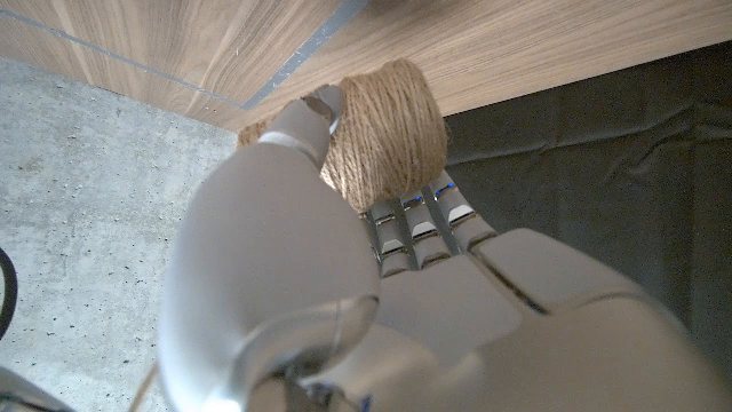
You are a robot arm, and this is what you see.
closer to camera (the twine ball at (388, 124) vs the spot at pixel (103, 64)): The twine ball at (388, 124).
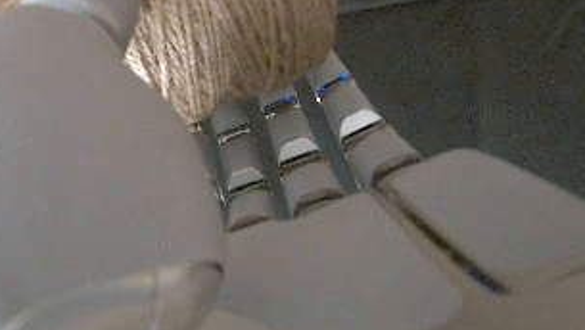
closer to camera (the spot at pixel (534, 165) vs the spot at pixel (311, 0)): The spot at pixel (311, 0).
